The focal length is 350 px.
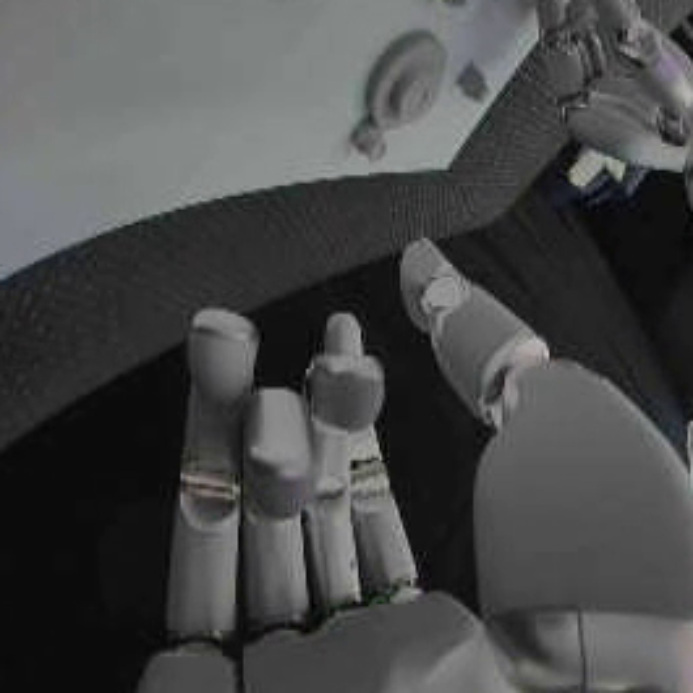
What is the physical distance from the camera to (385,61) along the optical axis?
0.186m

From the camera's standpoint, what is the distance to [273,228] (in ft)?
0.879

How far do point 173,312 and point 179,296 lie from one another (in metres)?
0.013

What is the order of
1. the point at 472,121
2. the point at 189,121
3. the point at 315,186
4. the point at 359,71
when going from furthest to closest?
the point at 472,121 > the point at 315,186 > the point at 359,71 > the point at 189,121

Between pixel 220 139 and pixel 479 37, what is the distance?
0.630ft

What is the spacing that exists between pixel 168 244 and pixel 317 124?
108 mm

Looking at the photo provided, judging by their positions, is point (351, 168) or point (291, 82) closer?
point (291, 82)

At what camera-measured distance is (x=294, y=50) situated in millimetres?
156

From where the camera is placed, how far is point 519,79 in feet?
0.967

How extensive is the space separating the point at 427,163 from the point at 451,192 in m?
0.116

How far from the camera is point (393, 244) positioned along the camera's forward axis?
44.8cm

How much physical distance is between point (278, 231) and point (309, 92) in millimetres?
106

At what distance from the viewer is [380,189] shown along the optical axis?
328mm

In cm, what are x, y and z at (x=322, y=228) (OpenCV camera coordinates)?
(-2.2, -8.5, 31.6)

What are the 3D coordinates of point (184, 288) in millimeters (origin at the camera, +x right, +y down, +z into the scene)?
(-118, -35, 246)

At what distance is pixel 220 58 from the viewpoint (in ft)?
0.449

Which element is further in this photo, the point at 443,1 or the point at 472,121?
the point at 472,121

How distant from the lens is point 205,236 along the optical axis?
0.224 m

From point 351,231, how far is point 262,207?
13.1 cm

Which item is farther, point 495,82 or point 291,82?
point 495,82

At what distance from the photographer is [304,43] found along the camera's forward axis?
15.5cm

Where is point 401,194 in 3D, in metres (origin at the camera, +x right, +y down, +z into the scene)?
(0.055, -0.130, 0.360)

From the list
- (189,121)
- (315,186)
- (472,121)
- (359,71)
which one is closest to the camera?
(189,121)
